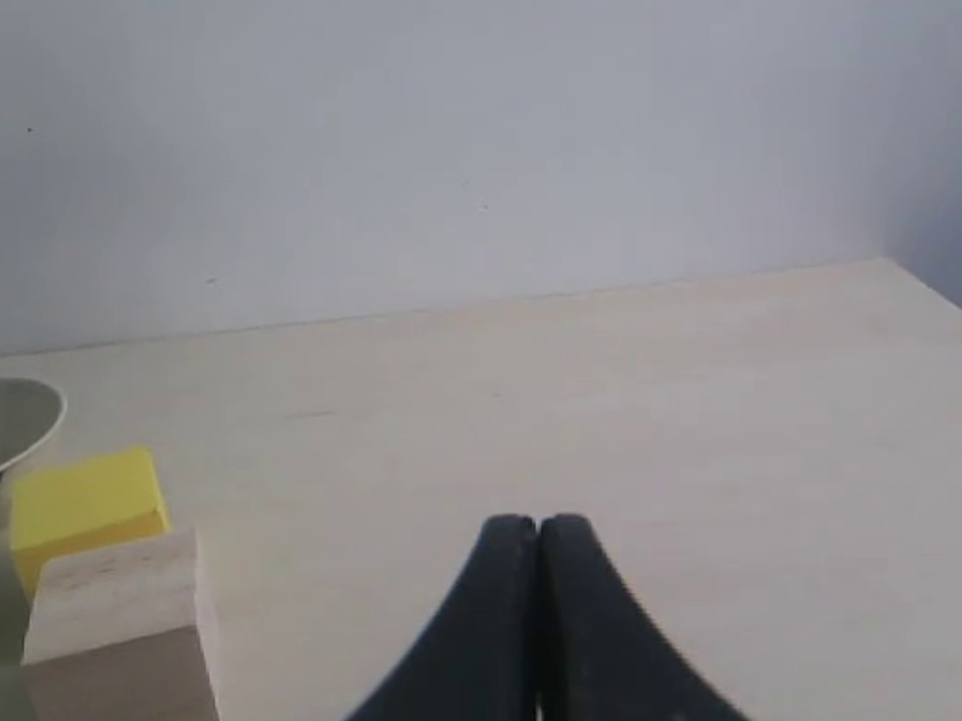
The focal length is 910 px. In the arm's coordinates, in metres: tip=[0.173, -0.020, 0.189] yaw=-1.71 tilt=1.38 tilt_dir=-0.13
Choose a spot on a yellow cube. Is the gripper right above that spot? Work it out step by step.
Yellow cube: pixel (97, 503)
Where the gripper would land: below the image
Error right in the image ~ -0.197 m
Error up in the image ~ 0.226 m
Image right, in the arm's axes = (cos(yaw), sin(yaw)) = (cos(-1.71), sin(-1.71)) = (-0.139, -0.990)
Image up, in the arm's axes = (-sin(yaw), cos(yaw)) = (0.990, -0.139)
Move = error right * image right + error up * image up = -0.197 * (-0.139, -0.990) + 0.226 * (0.990, -0.139) = (0.251, 0.164) m
New position = tip + move = (0.173, -0.020) + (0.251, 0.164) = (0.424, 0.144) m
Length of the move = sqrt(0.251**2 + 0.164**2) = 0.300 m
Lined up (within 0.02 m)? 0.300 >= 0.02, so no
